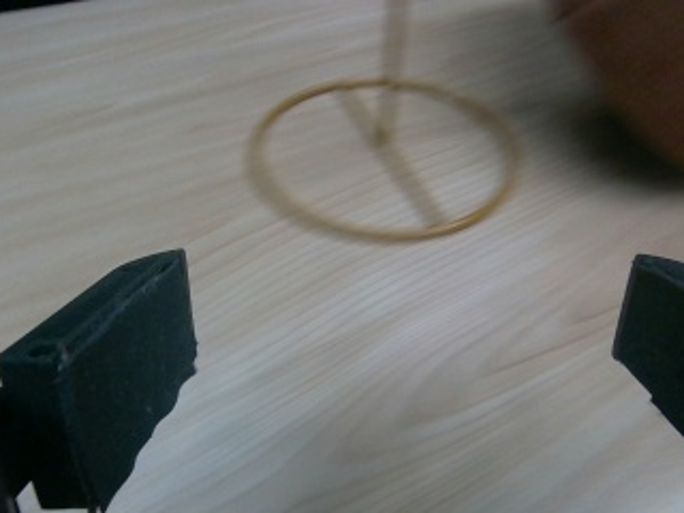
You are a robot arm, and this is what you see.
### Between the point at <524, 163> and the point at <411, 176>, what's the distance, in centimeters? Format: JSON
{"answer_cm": 7.3}

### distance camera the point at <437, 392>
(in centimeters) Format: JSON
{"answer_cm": 18.1}

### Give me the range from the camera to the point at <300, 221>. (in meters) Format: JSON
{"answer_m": 0.247}

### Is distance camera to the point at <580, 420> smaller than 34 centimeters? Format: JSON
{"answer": true}

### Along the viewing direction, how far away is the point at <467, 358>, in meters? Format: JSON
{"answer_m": 0.191}

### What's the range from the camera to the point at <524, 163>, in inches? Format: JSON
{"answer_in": 11.1}

